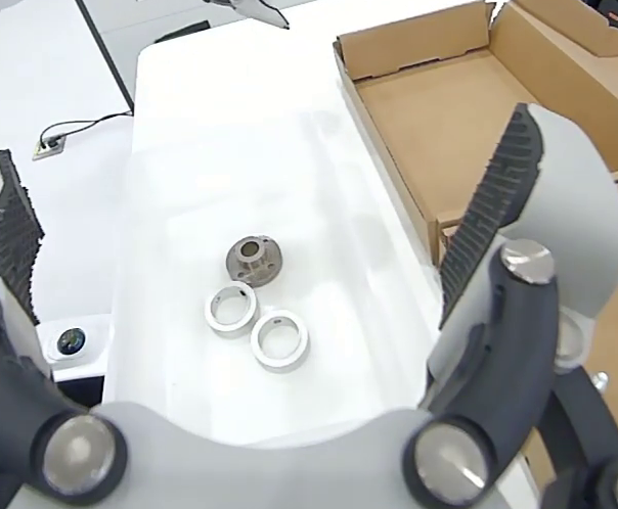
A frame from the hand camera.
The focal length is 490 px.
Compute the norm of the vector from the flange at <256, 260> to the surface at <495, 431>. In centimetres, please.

41.8 cm

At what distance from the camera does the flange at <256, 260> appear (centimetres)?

48.2 cm

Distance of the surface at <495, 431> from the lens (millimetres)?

72 mm

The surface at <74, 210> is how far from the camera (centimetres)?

145.5 cm

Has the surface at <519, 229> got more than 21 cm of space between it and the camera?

No

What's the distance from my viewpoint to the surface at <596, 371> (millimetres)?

407 mm

